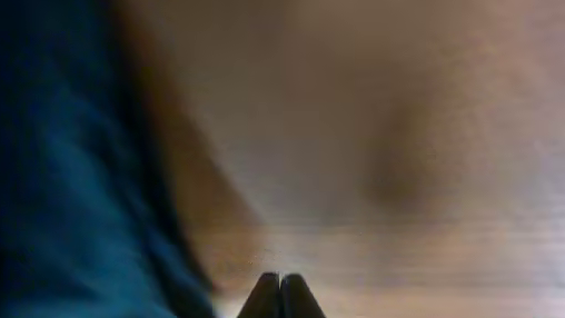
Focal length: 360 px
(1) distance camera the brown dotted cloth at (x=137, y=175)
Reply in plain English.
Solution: This image doesn't seem to have a brown dotted cloth in it.
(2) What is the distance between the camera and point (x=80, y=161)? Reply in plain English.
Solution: 15.6 cm from the camera.
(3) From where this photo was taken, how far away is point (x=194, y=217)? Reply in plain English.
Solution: I'd estimate 14.4 cm.
